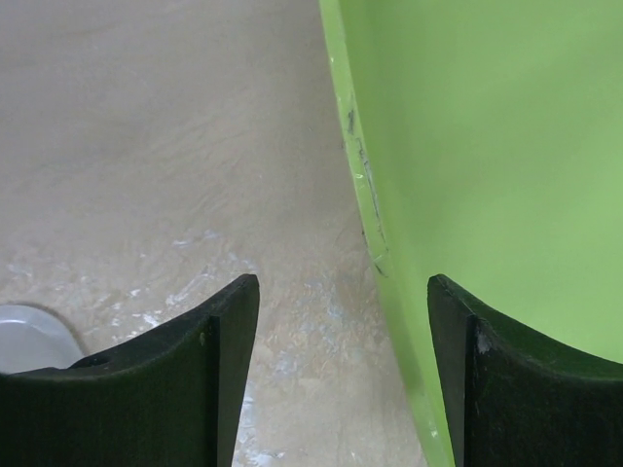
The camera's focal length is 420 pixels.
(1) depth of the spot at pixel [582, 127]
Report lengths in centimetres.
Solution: ~23.9 centimetres
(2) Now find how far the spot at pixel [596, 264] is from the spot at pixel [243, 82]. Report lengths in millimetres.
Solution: ~237 millimetres
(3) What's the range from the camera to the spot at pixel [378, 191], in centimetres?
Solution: ~24.0 centimetres
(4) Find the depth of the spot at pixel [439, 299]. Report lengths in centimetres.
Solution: ~12.8 centimetres
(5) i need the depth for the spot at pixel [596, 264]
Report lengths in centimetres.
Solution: ~23.4 centimetres
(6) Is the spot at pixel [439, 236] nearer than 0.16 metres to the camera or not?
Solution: No
